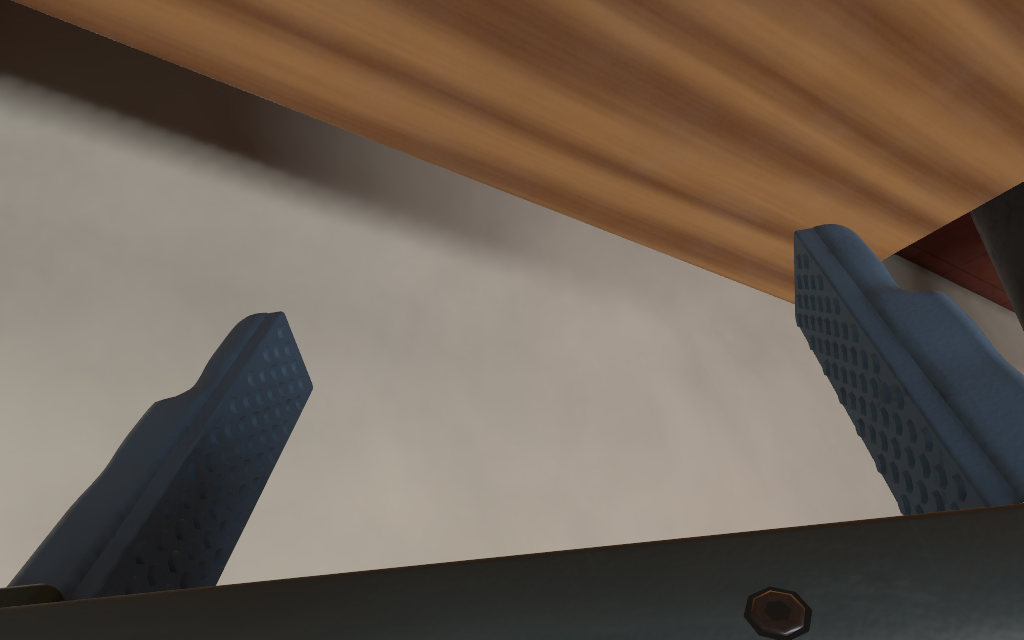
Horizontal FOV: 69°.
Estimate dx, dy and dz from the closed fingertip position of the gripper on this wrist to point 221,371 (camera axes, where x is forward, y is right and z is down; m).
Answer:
(-0.017, -0.057, 0.010)

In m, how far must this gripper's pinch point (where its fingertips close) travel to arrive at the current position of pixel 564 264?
1.133

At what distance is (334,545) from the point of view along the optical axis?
0.835 metres

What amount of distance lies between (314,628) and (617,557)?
26mm

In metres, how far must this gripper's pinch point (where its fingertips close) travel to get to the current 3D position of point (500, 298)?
1.003

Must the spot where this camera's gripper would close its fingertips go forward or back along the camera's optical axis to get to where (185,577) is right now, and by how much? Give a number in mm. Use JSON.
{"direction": "back", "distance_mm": 44}

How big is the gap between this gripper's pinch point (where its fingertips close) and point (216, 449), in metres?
0.065

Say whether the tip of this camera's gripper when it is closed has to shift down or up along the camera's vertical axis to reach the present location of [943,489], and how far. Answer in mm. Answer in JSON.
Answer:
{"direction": "down", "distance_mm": 21}

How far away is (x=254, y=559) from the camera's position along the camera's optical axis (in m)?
0.781

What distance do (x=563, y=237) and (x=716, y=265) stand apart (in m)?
0.735

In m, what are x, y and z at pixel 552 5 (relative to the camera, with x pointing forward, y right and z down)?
(0.374, 0.020, -0.157)

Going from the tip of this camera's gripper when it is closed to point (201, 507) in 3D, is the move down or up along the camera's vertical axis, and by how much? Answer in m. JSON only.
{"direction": "down", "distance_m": 0.030}

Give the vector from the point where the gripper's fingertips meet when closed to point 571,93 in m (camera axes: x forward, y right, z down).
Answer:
(0.272, 0.029, -0.127)

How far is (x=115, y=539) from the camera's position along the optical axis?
0.100 m

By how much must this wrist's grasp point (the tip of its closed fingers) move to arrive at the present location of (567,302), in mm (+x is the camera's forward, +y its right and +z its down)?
(1086, 87, -28)

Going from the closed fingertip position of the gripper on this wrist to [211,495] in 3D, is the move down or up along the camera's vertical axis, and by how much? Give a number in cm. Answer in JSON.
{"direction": "down", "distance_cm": 2.9}

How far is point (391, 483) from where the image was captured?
90.9cm

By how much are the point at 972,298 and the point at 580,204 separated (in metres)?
2.242

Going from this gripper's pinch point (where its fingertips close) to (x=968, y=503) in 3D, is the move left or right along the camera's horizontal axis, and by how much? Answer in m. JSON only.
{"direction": "right", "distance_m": 0.045}

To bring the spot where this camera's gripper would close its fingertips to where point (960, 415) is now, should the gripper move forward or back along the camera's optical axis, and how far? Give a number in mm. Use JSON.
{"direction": "back", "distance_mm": 65}
